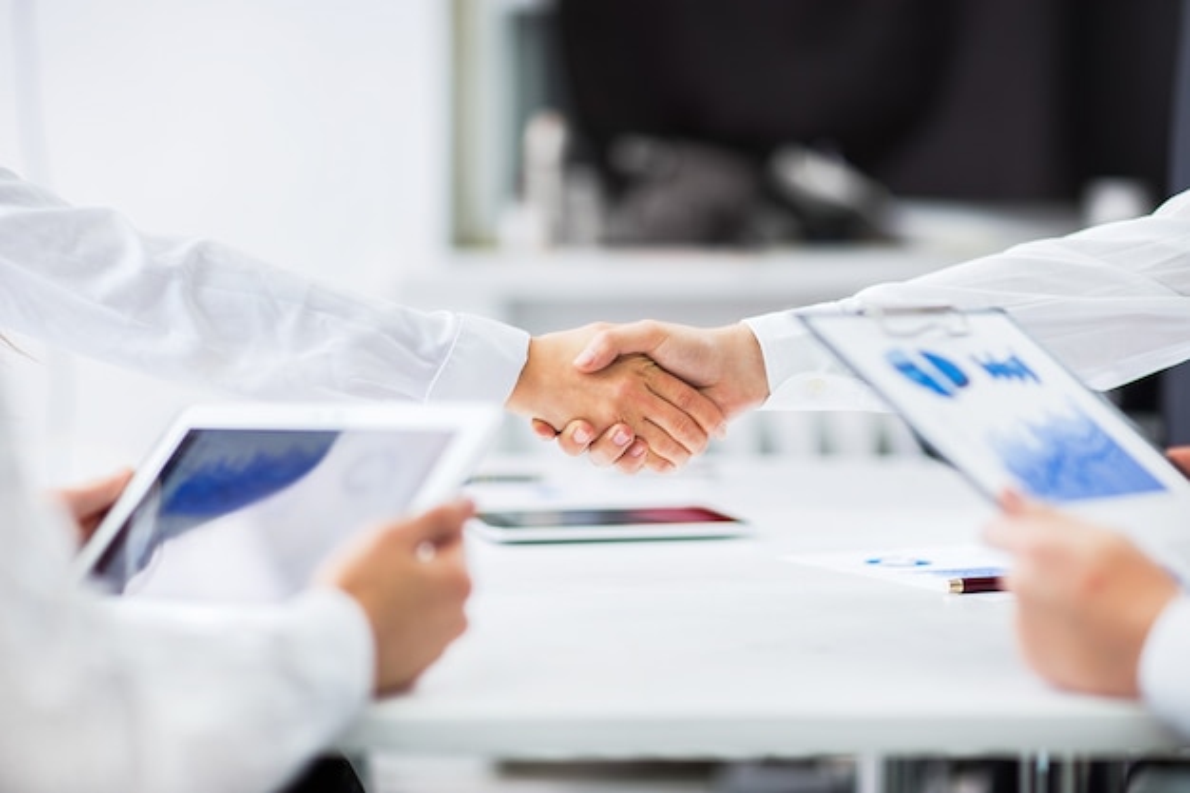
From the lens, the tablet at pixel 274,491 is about 1.157 metres away.
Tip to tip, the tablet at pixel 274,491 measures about 0.225 metres.
